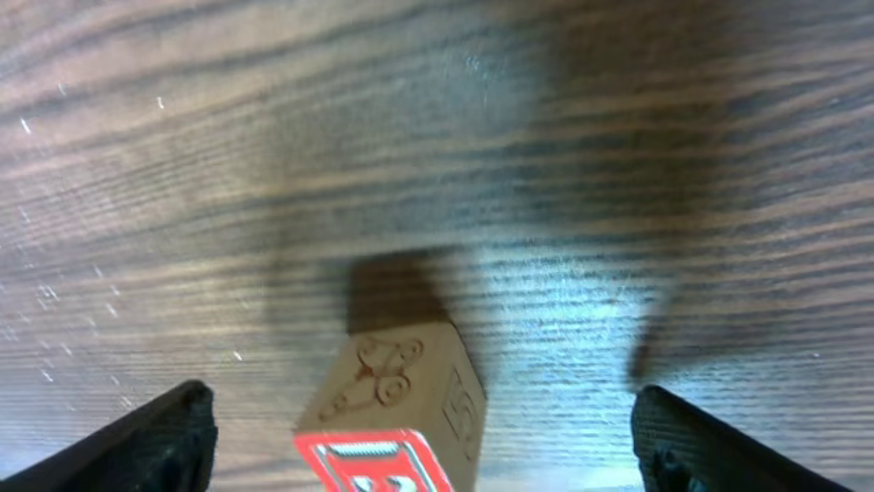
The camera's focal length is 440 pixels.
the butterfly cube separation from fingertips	1.4 cm
